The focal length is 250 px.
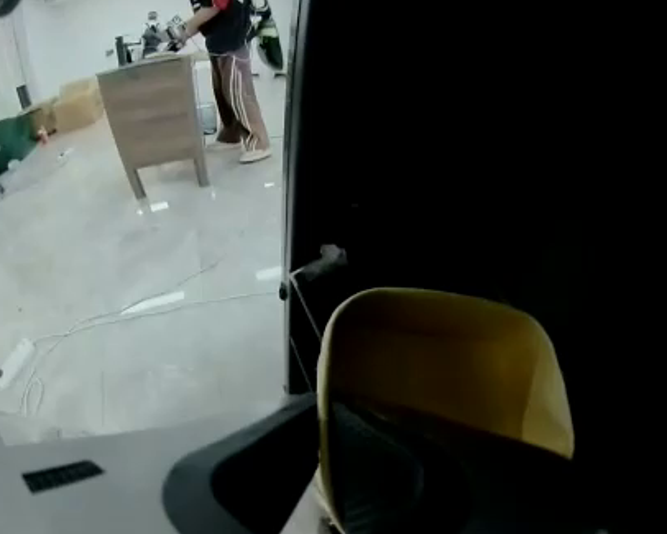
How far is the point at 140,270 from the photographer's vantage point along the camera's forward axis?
2.803ft

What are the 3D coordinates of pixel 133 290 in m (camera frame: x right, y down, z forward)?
(-0.773, 0.087, 0.798)

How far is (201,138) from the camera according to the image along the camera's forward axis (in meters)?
1.02

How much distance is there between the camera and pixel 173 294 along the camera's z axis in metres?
0.81

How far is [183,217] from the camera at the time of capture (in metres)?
1.05

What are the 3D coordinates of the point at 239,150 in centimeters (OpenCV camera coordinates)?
(-60.3, -75.7, 145.4)

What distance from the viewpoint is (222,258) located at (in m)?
0.94

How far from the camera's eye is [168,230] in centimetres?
99.6

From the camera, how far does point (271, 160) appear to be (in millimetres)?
1411

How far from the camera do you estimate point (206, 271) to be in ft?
2.92

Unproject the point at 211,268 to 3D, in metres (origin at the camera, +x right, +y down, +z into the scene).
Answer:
(-0.476, 0.005, 0.903)

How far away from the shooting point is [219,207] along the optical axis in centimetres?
111.3
